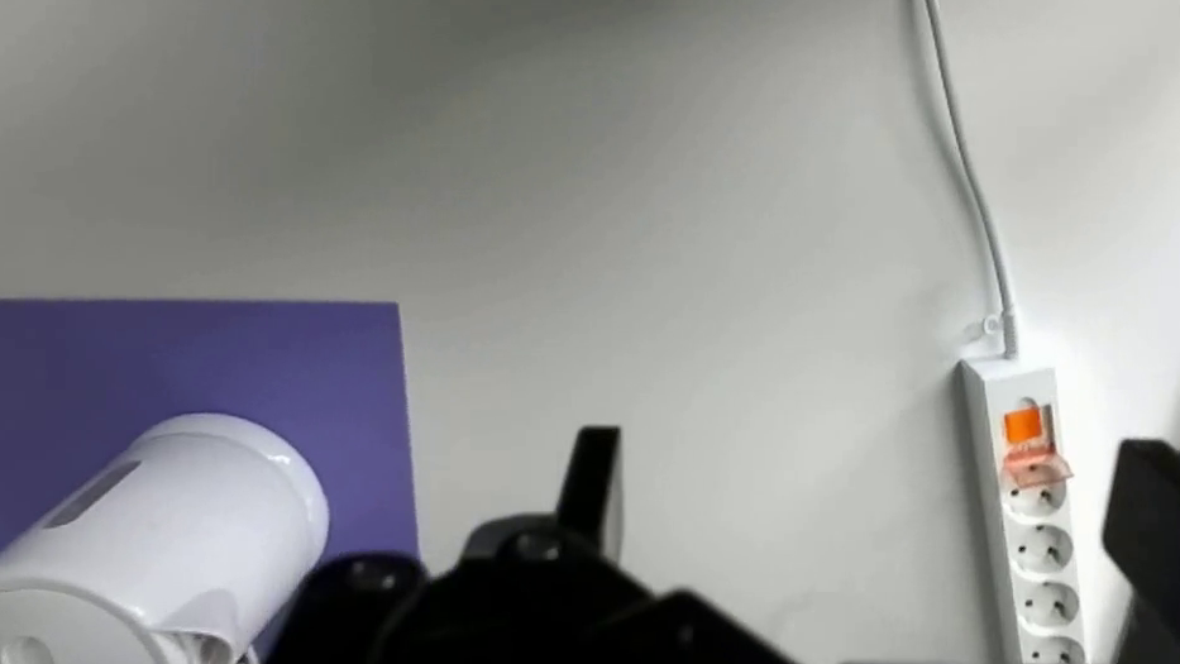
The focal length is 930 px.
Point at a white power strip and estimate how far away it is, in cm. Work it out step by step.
Position in the image: (1011, 388)
Edge pixels: (985, 519), (1070, 506)
Span in pixels = √((1070 − 985)² + (519 − 506)²) = 86 px
Actual span ≈ 5.5 cm
Distance = focal length × actual span / span in pixels = 930 × 5.5 / 86 = 59.5 cm
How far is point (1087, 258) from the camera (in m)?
0.586
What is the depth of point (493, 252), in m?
0.568
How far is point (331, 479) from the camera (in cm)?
61.1
